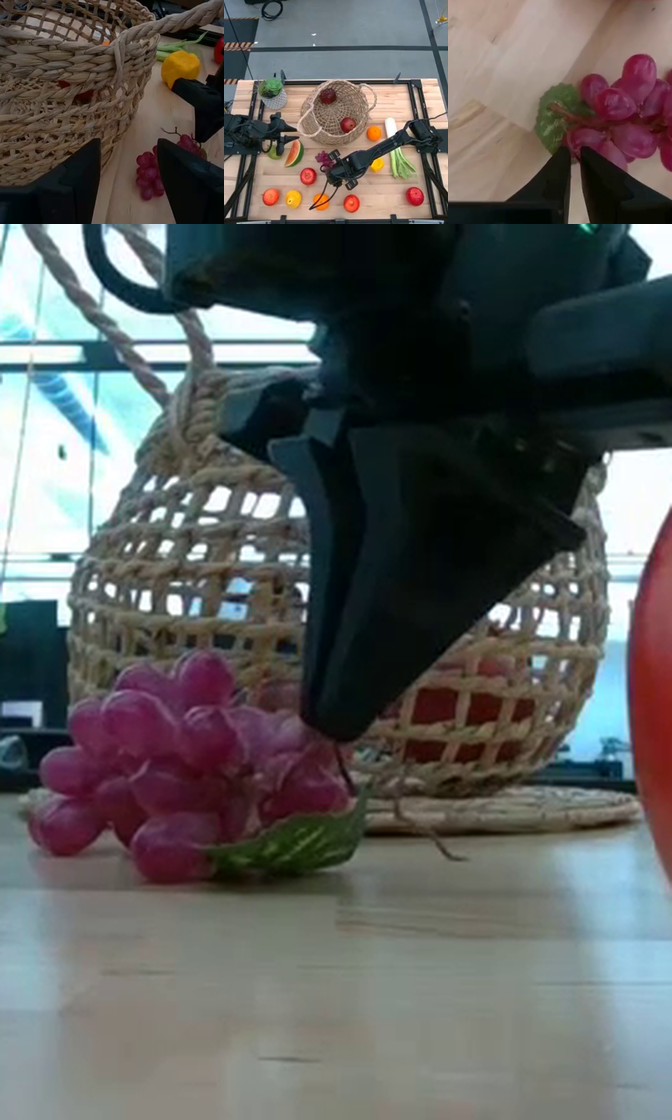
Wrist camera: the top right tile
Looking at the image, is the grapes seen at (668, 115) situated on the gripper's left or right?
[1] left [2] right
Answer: 2
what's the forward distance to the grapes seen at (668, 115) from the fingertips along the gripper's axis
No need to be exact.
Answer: 10 mm
